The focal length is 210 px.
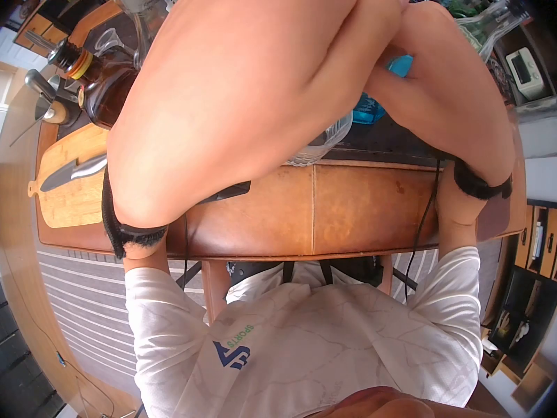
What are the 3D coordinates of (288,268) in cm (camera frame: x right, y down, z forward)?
(2.3, 13.9, 48.9)

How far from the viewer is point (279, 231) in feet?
0.922

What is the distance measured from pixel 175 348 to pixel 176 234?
0.161 metres

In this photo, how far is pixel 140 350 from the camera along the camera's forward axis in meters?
0.158

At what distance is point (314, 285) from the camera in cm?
46.0

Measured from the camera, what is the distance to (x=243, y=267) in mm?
534

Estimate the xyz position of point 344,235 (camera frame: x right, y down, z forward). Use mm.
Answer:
(90, 37, 284)

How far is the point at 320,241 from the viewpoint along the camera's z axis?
28.4 cm

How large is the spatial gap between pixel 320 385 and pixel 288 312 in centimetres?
18.8

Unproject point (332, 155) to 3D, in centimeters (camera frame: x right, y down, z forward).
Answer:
(7.3, -7.1, 27.4)

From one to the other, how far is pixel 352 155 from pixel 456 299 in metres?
0.241

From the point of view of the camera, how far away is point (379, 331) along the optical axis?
25.5cm

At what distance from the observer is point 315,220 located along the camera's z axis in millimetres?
280

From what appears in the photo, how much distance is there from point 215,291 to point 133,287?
397 millimetres

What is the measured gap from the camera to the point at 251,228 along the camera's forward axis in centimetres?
28.1

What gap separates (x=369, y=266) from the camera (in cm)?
54.7

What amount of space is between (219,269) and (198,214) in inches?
13.22

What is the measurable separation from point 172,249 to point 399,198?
0.339m
